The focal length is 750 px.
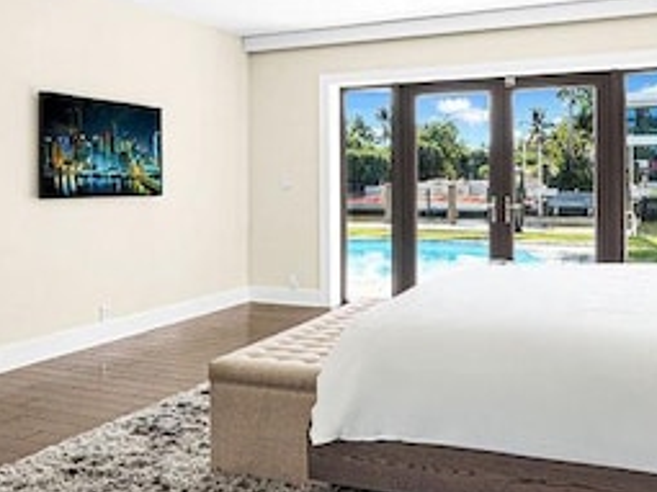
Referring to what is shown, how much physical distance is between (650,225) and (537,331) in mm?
4055

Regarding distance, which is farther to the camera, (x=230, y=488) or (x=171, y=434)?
(x=171, y=434)

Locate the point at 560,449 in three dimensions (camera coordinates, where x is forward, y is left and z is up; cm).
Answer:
(234, -70, -61)

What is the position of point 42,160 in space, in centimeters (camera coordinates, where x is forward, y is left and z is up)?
(498, 190, 58)

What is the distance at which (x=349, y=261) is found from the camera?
23.7 ft

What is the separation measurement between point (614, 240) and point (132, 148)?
12.8ft

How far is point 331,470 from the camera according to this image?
8.83ft

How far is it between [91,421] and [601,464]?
2.49 m

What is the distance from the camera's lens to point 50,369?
191 inches

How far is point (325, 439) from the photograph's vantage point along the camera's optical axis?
2638 millimetres

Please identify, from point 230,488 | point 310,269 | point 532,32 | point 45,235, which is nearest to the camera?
point 230,488

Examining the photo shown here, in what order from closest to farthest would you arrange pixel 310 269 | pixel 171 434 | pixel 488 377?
pixel 488 377 < pixel 171 434 < pixel 310 269

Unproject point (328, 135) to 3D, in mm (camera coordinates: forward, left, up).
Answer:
(6883, -3, 1047)

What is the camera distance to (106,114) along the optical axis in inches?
214

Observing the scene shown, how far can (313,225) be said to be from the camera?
7.04 metres

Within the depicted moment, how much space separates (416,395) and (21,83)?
3.58 metres

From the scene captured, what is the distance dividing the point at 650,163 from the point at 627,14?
1209 mm

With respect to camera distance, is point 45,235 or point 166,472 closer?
point 166,472

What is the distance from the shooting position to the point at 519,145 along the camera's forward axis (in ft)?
20.9

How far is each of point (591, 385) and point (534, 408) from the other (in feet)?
0.61

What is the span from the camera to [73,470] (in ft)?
10.3

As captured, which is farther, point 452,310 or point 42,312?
point 42,312

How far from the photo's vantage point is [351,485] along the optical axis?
2682mm
